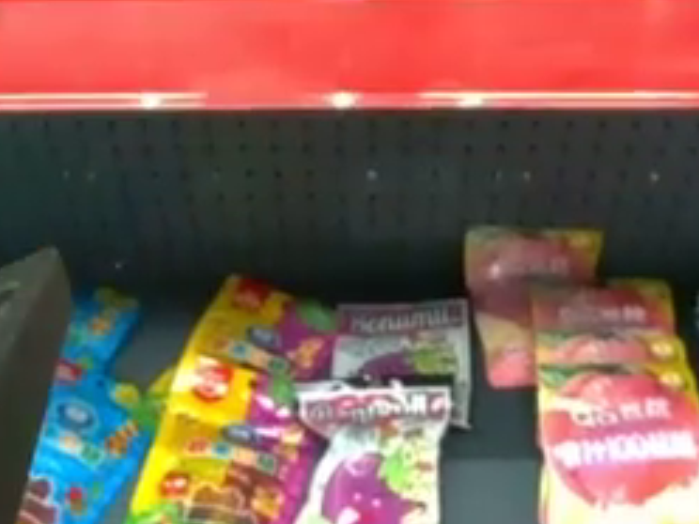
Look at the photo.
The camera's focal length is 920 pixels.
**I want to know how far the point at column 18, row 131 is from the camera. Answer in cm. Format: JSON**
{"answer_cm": 71.9}

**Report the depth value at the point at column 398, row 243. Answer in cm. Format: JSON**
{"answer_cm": 77.1}

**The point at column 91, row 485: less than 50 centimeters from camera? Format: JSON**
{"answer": false}

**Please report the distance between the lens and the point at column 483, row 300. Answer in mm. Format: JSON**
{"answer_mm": 762}

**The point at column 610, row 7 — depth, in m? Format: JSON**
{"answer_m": 0.303}

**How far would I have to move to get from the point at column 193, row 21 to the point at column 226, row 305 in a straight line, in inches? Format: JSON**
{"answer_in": 18.1}

